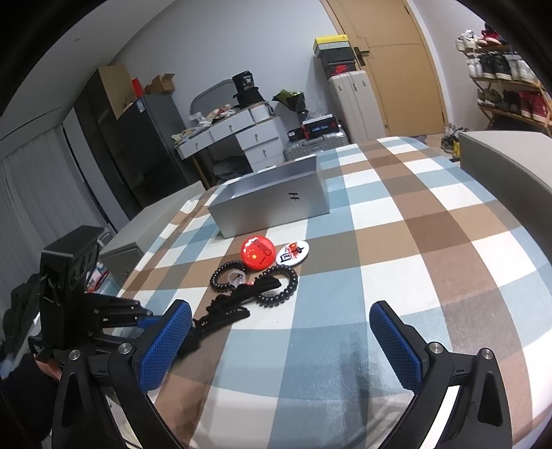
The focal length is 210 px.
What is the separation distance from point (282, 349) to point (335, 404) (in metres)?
0.066

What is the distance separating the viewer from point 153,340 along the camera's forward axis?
69 millimetres

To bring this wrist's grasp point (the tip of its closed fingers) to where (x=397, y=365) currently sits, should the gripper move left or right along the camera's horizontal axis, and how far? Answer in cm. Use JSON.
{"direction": "right", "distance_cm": 4.9}

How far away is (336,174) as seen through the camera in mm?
404

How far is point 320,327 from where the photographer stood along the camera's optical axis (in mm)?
163

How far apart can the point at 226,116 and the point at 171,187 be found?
0.930 metres

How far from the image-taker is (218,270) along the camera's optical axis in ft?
0.901

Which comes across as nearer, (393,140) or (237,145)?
(393,140)

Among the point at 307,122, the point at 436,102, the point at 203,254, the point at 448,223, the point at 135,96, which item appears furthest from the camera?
the point at 135,96

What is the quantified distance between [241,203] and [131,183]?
99.43 inches

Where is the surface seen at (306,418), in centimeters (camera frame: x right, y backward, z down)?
(1.6, -10.4, 11.9)

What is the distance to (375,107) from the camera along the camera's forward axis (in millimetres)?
1249

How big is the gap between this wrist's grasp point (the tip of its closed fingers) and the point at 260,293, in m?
0.079

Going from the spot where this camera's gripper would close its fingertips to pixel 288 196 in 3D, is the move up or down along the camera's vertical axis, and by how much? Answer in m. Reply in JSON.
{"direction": "up", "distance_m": 0.097}

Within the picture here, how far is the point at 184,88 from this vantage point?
1.705 m

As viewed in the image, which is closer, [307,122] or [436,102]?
[307,122]

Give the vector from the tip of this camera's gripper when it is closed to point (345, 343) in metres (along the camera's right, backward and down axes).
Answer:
(0.047, -0.013, 0.042)

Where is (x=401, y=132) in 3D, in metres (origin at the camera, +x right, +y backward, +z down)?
(1.222, -1.720, -1.093)

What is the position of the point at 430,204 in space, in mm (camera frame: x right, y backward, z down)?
(193, -225, -46)

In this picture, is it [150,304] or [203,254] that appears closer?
[150,304]

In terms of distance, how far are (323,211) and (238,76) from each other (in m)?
1.671

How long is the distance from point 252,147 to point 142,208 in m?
1.645

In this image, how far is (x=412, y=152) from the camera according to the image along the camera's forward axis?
1.235ft

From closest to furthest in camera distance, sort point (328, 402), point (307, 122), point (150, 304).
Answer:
point (328, 402) < point (150, 304) < point (307, 122)

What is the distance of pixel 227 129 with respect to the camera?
1.546 m

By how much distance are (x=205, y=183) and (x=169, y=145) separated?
1.836 feet

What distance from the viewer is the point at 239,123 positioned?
4.954 feet
